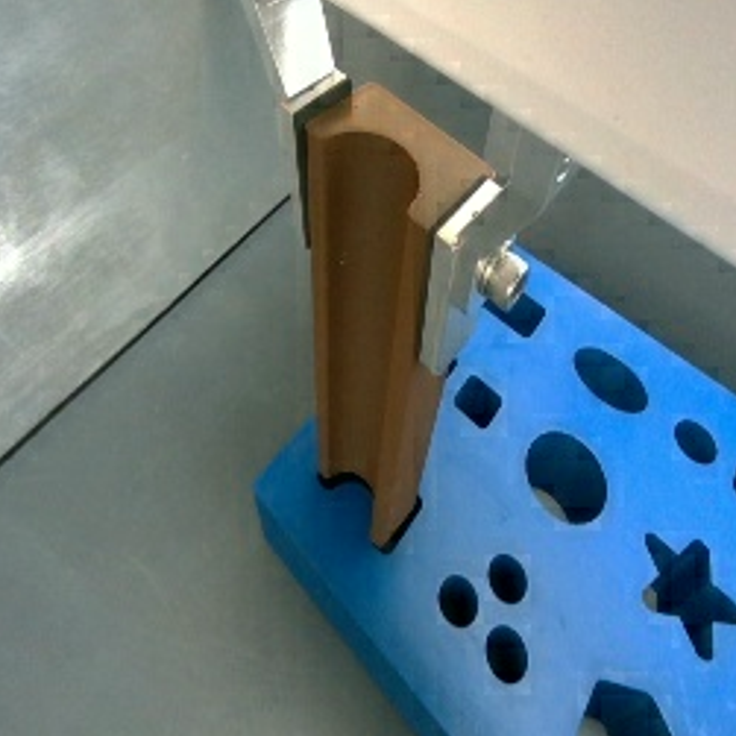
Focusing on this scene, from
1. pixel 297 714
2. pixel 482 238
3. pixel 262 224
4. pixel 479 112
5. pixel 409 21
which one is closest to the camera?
pixel 409 21

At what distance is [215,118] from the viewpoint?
1.303 feet

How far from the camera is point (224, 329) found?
0.357m

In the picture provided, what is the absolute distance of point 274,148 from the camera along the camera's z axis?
1.414ft

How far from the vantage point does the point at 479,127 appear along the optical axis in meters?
0.371

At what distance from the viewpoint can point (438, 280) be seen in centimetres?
11.0

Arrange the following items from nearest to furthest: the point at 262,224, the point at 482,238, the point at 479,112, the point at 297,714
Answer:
the point at 482,238 → the point at 297,714 → the point at 479,112 → the point at 262,224

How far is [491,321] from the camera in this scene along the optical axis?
0.996 ft

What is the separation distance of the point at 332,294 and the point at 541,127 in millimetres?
98

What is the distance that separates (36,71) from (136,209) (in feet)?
0.305

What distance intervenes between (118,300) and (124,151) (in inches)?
3.54

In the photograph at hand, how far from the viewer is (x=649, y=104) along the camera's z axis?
6.3 centimetres

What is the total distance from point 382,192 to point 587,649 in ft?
0.592

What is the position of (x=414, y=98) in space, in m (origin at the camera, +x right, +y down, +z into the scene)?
(0.040, -0.175, 0.394)

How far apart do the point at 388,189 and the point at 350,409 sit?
0.086 meters

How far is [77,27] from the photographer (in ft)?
1.110

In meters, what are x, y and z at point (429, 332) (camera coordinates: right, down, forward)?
(0.017, -0.007, 0.124)

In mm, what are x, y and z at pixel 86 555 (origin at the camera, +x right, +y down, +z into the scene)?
(-168, 84, 268)

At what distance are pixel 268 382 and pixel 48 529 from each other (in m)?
0.152

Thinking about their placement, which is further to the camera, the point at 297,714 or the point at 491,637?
the point at 297,714

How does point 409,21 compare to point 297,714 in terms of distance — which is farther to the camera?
point 297,714

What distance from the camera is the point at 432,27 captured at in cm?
8.2

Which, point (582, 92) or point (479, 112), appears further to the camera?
point (479, 112)
